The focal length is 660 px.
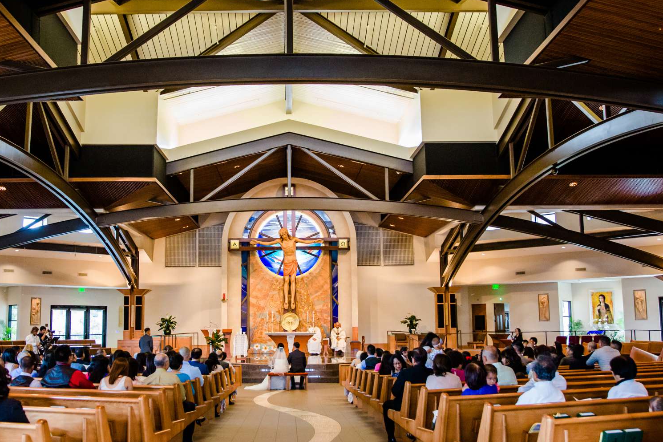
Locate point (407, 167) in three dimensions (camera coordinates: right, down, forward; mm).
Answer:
(1592, -1134, 14159)

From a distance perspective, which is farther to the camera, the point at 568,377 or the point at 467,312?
the point at 467,312

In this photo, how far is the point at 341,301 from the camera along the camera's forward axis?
71.6 ft

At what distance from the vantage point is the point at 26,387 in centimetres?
657

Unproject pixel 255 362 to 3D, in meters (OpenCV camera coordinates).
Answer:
(-2.18, 4.02, 18.81)

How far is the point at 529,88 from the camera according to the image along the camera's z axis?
20.8 feet

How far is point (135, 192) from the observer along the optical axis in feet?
45.4

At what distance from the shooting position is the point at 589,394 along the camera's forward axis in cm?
638

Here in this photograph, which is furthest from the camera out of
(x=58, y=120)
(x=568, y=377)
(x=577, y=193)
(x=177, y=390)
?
(x=577, y=193)

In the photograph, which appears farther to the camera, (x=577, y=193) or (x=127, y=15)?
(x=577, y=193)

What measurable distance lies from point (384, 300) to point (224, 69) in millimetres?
16756

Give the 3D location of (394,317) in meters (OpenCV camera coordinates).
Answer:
(2.03, 3.16, 22.04)

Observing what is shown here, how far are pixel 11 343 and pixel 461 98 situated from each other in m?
14.8

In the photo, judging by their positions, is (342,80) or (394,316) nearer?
(342,80)

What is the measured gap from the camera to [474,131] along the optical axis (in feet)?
42.8

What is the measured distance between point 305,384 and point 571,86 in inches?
396

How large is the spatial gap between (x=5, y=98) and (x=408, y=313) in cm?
1749

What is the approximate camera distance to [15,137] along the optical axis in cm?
1089

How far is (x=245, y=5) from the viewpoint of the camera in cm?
1035

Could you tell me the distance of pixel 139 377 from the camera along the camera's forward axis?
7385 millimetres

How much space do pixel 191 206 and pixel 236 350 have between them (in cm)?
820

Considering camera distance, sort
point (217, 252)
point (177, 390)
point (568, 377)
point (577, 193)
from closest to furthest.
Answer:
point (177, 390), point (568, 377), point (577, 193), point (217, 252)

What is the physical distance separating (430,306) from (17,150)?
15.6m
